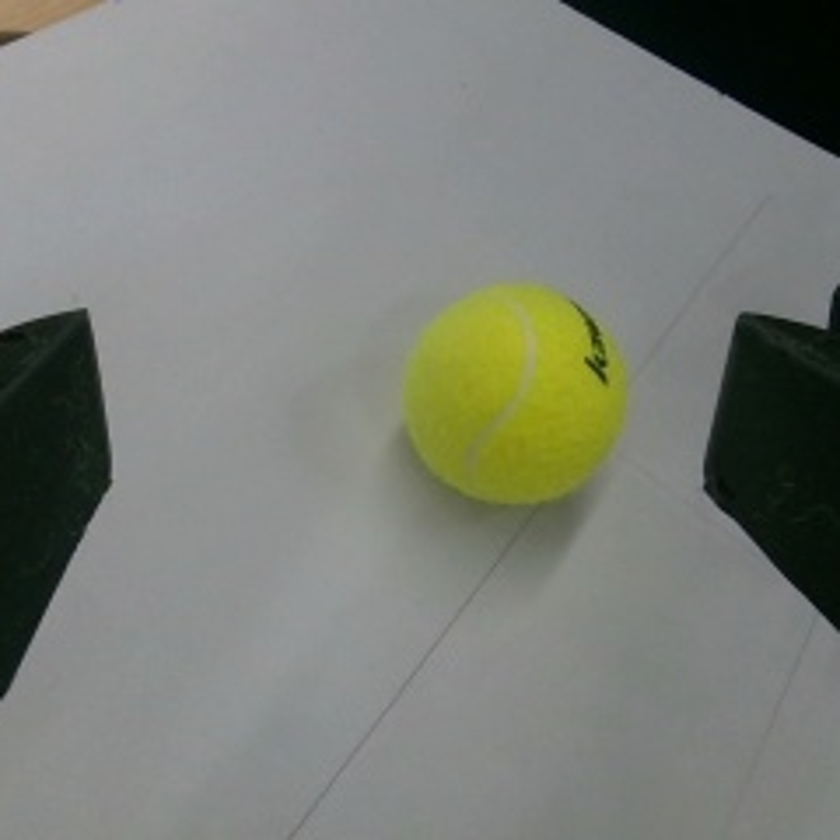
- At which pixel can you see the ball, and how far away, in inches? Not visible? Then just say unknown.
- (516, 397), 8.0 inches
